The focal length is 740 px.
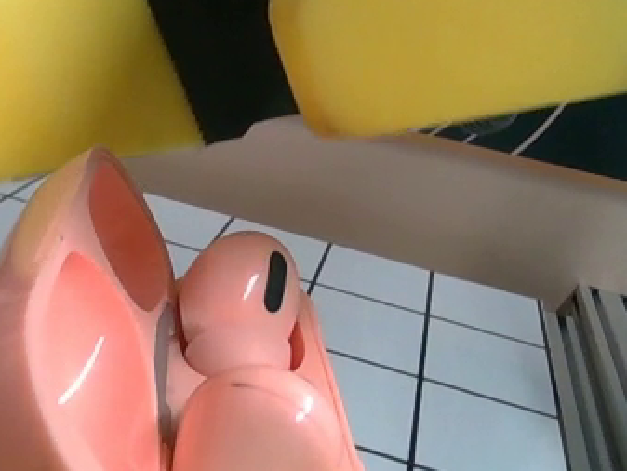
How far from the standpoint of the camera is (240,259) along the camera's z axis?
87mm

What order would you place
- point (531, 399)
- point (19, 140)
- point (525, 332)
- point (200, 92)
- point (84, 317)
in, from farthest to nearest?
point (525, 332), point (531, 399), point (200, 92), point (19, 140), point (84, 317)

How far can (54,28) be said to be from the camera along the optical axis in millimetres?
111

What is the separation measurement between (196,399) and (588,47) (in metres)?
0.048

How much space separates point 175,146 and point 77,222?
2.70 inches

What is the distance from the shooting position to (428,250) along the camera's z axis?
0.781 meters

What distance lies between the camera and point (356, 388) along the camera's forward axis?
0.516m

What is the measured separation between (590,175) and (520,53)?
0.705 m

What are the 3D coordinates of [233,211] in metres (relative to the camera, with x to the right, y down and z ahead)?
(-0.089, -0.026, 0.803)

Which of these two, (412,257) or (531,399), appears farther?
(412,257)

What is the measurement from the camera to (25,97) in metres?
0.105

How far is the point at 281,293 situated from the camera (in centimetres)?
8.6

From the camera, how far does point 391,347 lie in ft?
1.894

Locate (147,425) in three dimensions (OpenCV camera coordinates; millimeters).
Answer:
(-14, 17, 62)

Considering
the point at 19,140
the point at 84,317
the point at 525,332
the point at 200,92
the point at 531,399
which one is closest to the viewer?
the point at 84,317

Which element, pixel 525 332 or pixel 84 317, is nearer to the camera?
pixel 84 317

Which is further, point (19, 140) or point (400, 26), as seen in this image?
point (19, 140)

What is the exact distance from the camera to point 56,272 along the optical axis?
0.060 metres

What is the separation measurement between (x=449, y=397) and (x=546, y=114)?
31.8cm

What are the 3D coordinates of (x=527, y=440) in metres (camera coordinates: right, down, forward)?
(0.142, 0.138, 0.507)

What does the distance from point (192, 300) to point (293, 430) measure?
0.089 ft

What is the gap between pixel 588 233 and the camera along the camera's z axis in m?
0.750

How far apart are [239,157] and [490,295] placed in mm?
291
